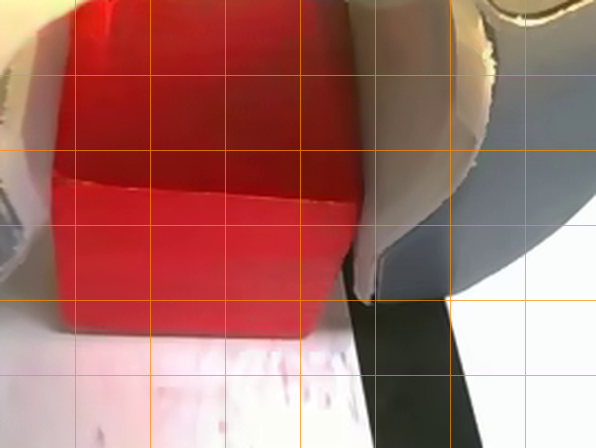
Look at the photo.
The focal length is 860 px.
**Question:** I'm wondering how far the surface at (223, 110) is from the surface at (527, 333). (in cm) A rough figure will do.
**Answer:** The direct distance between the surface at (527, 333) and the surface at (223, 110) works out to 7 centimeters.

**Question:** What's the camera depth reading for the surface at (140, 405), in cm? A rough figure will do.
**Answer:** The surface at (140, 405) lies at roughly 14 centimeters from the camera.

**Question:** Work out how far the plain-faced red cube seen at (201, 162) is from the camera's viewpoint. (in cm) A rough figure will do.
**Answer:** The plain-faced red cube seen at (201, 162) appears at a camera distance of 11 centimeters.

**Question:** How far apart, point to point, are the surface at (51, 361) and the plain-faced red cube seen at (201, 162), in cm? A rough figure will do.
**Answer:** Taking depth into account, the surface at (51, 361) and the plain-faced red cube seen at (201, 162) are 5 centimeters apart.

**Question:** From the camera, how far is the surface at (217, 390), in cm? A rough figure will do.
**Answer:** The surface at (217, 390) sits 14 centimeters from the camera.

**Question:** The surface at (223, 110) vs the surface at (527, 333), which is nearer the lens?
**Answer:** Of the surface at (223, 110) and the surface at (527, 333), the camera is closer to the surface at (223, 110).

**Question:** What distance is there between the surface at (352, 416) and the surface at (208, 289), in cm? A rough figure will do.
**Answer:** The surface at (352, 416) and the surface at (208, 289) are 3 centimeters apart.

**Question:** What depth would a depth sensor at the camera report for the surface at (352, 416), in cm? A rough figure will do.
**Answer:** Measured from the camera, the surface at (352, 416) is 14 centimeters away.

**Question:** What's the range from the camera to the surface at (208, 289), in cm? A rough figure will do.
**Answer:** Along the camera's viewing axis, the surface at (208, 289) is 13 centimeters out.

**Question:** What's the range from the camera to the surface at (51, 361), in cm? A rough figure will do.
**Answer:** The camera is separated from the surface at (51, 361) by 14 centimeters.

